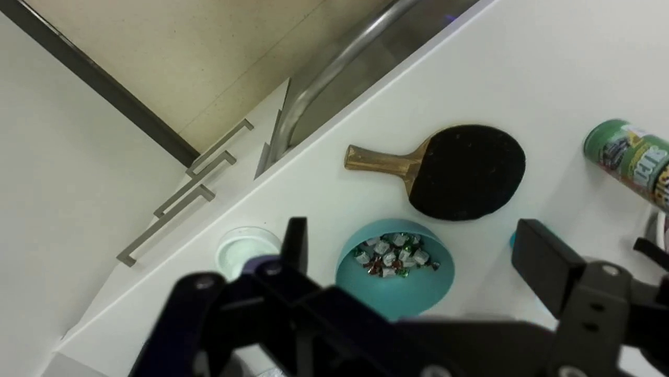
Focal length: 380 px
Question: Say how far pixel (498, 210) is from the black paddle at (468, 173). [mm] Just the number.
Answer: 99

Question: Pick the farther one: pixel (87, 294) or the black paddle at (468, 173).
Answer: pixel (87, 294)

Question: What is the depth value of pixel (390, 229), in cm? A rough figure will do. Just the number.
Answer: 53

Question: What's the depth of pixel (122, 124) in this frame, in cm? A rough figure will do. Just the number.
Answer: 130

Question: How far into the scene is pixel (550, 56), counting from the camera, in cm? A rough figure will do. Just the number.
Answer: 48

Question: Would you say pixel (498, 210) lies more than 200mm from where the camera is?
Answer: yes

